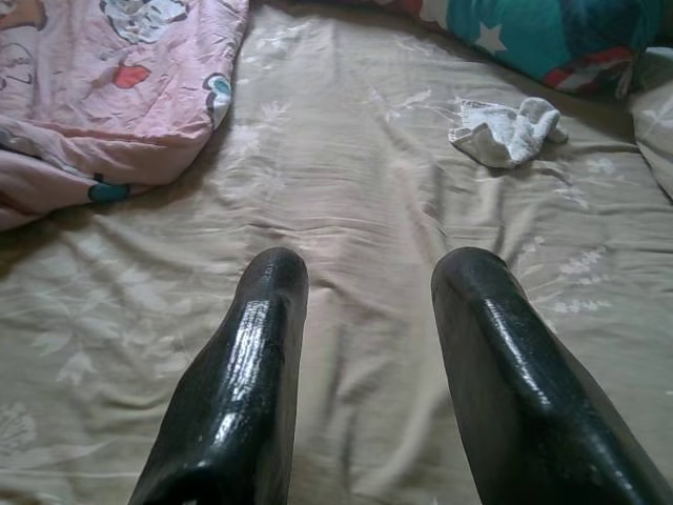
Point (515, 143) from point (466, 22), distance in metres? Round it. 0.29m
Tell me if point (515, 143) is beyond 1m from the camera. no
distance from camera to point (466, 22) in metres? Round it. 0.73m
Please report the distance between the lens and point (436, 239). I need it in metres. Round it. 0.47m
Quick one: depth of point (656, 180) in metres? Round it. 0.57m
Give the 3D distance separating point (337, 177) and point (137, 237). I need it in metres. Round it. 0.24m
